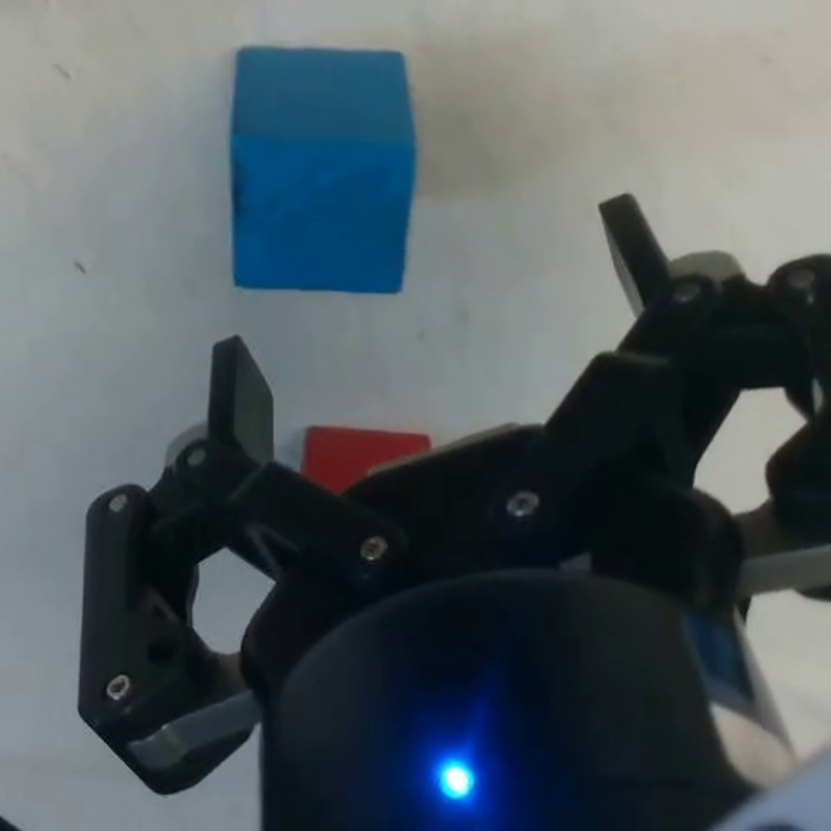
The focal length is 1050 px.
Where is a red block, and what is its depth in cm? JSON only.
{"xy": [340, 454], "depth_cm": 40.4}
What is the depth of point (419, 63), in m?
0.308
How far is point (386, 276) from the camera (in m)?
0.298
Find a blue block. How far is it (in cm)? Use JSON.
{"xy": [321, 116], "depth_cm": 27.8}
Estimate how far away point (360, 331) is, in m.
0.379
